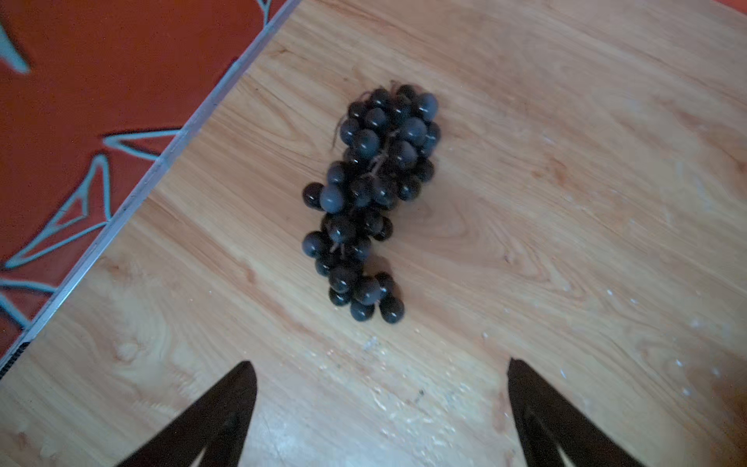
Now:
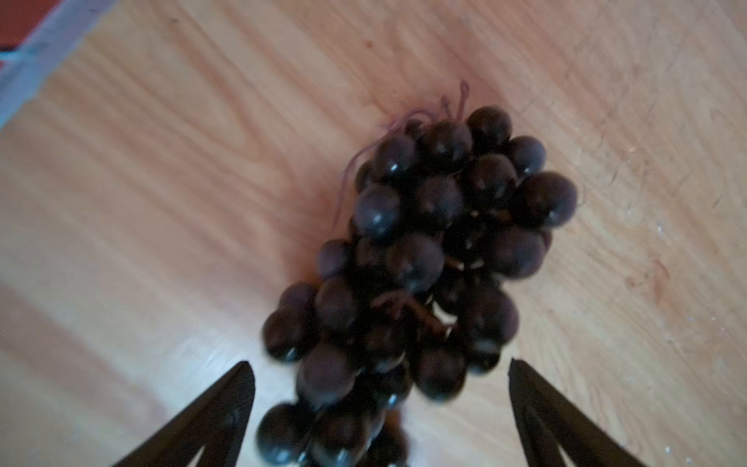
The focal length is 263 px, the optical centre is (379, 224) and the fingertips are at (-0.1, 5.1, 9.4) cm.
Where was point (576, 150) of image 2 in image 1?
[474, 105]
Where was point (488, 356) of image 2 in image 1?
[411, 181]
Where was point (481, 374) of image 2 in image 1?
[409, 192]
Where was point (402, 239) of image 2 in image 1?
[358, 133]
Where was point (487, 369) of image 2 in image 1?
[410, 187]
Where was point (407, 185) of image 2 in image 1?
[360, 117]
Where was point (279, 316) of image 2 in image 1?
[311, 187]
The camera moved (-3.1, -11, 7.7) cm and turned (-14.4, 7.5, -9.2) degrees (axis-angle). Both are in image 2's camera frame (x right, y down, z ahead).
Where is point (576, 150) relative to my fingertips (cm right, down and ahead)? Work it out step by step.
In image 1: (474, 105)
Lens distortion: small, but non-square pixels can throw off triangulation
Estimated depth ≈ 14.3 cm
Right of the camera ≈ 10.7 cm
Down from the camera ≈ -3.8 cm
Offset = (right, down, depth) − fingertips = (10.7, -3.8, 14.3) − (-0.1, 5.1, 9.4) = (10.8, -8.9, 4.9) cm
Between the fingers? no
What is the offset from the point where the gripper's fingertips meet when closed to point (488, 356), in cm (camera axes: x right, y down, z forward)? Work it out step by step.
In image 1: (411, 181)
Lens distortion: small
With the camera's turn undone = (411, 181) rotated by (14.4, -7.5, 9.2) degrees = (390, 113)
Parallax in y = 113 − 356 = -243 px
Pixels from centre = 113 − 224 = -111 px
Depth = (focal length × move down − pixels from centre × move ahead) / parallax = (263 × (-11) − (-111) × 7.7) / (-243) = (-2893 − (-854.7)) / (-243) = -2038.3 / (-243) = 8.4 cm
Right of the camera ≈ 3.5 cm
Down from the camera ≈ 3.9 cm
Offset = (right, down, depth) − fingertips = (3.5, 3.9, 8.4) − (-0.1, 5.1, 9.4) = (3.6, -1.2, -1.0) cm
Between the fingers? maybe
